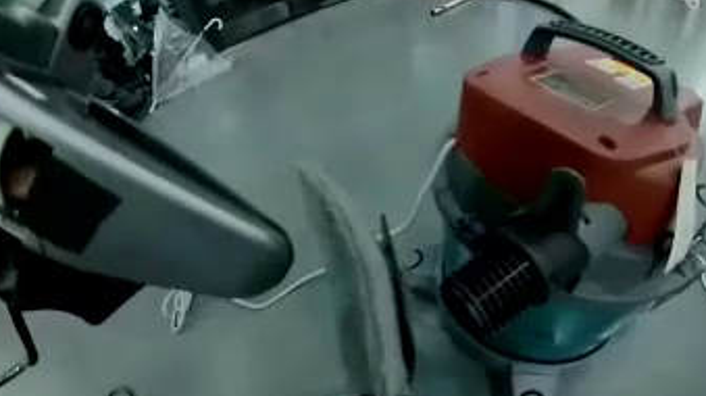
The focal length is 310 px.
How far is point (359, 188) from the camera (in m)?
0.83
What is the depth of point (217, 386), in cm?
56.4
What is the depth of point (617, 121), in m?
0.18
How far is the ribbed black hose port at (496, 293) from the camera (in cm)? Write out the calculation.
Physical span ≈ 4.3 cm
Endpoints: (472, 260), (514, 317)
Span in the image = √((514 - 472)² + (317 - 260)²) = 71 px
Depth = focal length × physical span / span in the image = 310 × 4.3 / 71 = 18.8 cm
